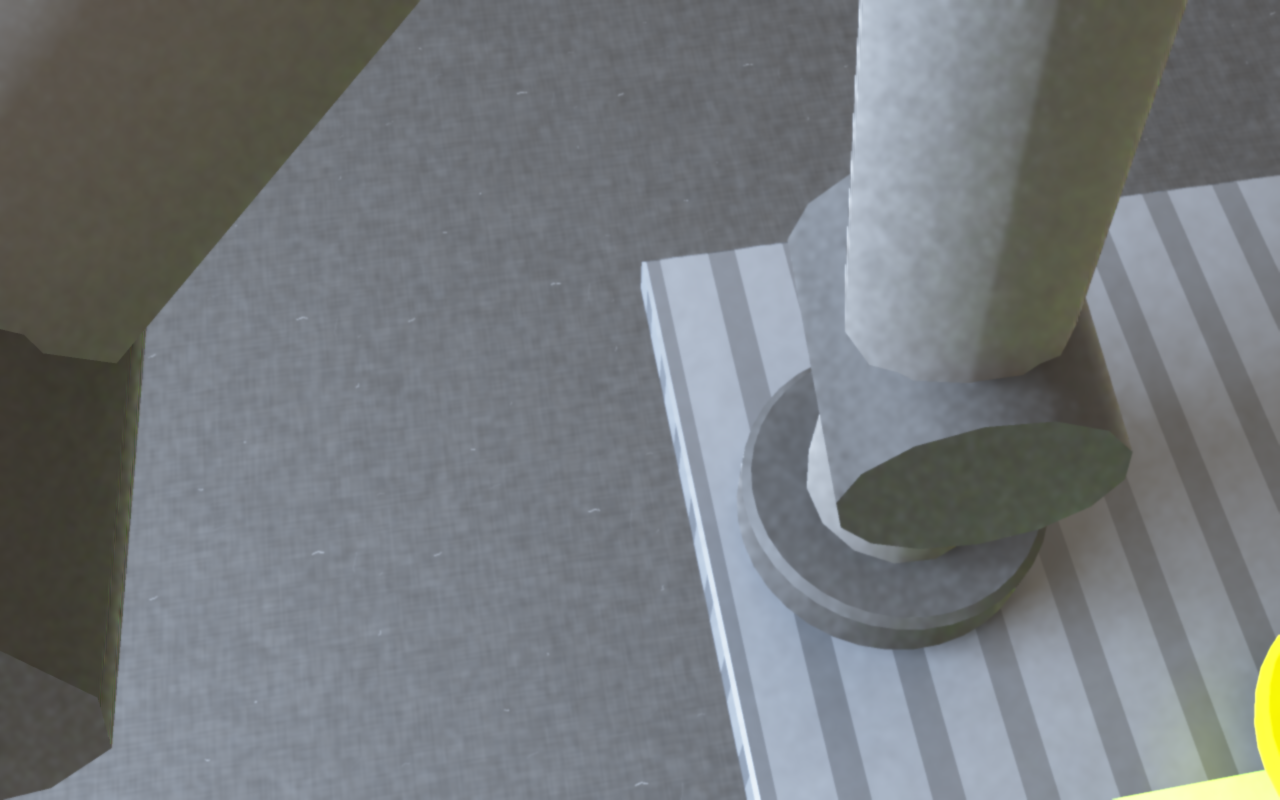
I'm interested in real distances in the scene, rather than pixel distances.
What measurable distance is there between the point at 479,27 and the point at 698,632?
862 millimetres

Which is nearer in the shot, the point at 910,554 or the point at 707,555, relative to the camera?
the point at 910,554

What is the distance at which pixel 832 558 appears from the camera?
595 millimetres

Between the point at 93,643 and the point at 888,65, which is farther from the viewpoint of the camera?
the point at 888,65

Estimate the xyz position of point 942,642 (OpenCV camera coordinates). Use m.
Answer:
(0.134, 0.107, 0.608)

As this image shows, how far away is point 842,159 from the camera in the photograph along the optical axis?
1.694 meters

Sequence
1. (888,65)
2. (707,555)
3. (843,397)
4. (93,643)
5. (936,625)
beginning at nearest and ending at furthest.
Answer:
(93,643) < (888,65) < (843,397) < (936,625) < (707,555)

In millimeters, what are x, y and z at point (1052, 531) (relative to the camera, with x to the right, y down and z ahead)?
(192, 61, 640)

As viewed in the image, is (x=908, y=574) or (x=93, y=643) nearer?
(x=93, y=643)

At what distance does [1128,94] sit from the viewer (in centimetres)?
33.8

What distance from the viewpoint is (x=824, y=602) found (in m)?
0.588

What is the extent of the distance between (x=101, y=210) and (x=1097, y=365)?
384 mm

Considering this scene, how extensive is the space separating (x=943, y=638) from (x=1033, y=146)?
31.0cm

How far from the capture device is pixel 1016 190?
359 millimetres

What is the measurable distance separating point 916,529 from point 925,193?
0.585ft

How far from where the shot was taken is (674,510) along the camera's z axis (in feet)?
4.805

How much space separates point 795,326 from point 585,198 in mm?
1000

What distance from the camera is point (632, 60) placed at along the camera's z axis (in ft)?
5.791

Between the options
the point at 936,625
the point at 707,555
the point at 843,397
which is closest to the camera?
the point at 843,397

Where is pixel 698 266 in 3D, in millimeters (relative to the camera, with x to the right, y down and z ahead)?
(30, -69, 708)

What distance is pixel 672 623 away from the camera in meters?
1.404

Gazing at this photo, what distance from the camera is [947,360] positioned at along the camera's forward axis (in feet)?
1.455
